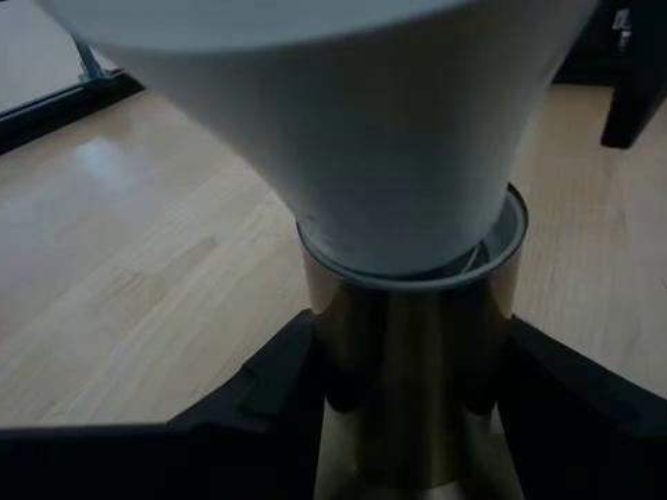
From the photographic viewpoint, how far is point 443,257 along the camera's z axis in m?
0.065

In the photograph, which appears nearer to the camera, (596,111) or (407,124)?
(407,124)

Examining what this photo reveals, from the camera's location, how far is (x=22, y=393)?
5.94 inches

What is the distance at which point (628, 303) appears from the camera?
15.2 centimetres

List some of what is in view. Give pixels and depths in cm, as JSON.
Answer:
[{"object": "brass-coloured cylindrical socket", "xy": [407, 363], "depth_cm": 7.4}]

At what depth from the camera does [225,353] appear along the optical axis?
154mm

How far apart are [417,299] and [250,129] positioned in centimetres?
3.4

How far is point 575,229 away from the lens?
189 millimetres

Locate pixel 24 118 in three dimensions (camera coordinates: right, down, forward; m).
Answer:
(-0.224, -0.095, 0.343)

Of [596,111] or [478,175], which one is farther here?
[596,111]

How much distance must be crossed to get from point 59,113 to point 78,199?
146 mm

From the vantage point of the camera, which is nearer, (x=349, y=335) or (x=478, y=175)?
(x=478, y=175)

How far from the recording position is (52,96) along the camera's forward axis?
14.51 inches

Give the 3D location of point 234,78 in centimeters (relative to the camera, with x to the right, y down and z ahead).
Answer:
(-0.9, -1.5, 4.1)

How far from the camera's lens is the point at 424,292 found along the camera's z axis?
0.064m

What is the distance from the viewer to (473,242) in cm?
6.6

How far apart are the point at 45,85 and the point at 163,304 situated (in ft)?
1.171

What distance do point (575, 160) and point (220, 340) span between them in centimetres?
20.7
